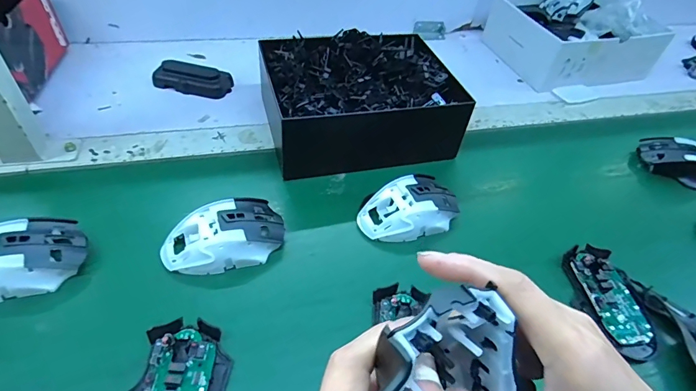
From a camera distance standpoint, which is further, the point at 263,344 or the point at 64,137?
the point at 64,137

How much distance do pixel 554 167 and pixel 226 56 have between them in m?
0.55

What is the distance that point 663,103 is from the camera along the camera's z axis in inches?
27.27

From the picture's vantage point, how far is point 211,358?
13.07 inches

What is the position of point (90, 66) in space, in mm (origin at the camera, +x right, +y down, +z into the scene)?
(-380, -190, 611)

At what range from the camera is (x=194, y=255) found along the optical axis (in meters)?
0.38

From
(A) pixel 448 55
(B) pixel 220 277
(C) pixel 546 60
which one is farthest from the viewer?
(A) pixel 448 55

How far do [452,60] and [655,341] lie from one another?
566mm

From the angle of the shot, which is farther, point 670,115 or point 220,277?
point 670,115

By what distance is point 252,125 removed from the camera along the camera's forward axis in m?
0.55

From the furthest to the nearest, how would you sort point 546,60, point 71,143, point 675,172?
point 546,60 > point 675,172 > point 71,143

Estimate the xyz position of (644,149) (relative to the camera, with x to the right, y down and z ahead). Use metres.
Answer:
(0.407, -0.063, 0.569)

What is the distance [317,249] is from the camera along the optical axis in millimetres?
420

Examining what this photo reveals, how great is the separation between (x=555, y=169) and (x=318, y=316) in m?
0.46

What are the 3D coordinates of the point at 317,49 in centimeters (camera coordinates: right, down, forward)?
(-4.0, -19.3, 54.7)

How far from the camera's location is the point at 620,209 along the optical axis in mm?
584

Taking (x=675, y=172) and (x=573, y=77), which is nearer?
(x=675, y=172)

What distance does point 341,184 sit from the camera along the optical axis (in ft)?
1.61

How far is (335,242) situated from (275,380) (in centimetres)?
14.7

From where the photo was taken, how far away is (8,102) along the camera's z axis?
411 millimetres

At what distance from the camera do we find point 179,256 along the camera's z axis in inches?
15.29

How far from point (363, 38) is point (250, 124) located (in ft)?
0.62

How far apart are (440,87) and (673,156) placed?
12.99 inches
